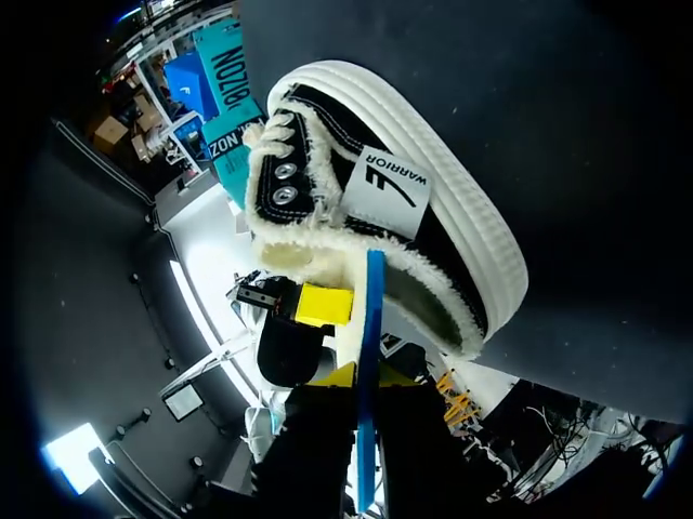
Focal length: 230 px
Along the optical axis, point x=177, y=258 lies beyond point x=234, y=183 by 94.7 in.
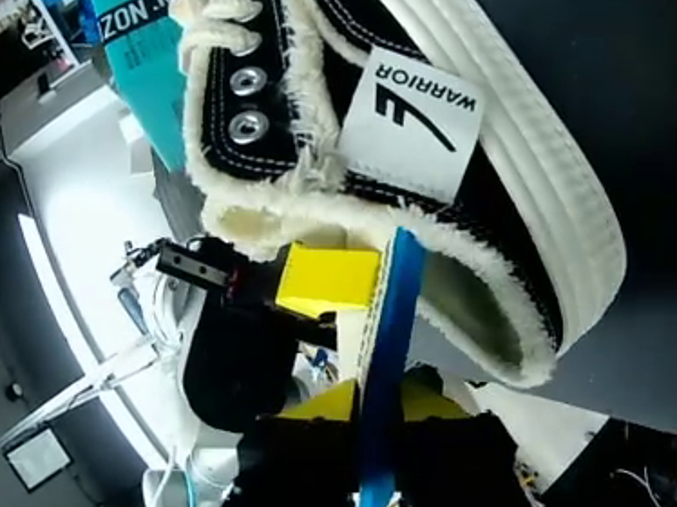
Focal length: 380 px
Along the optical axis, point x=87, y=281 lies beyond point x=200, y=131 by 115.1 in.
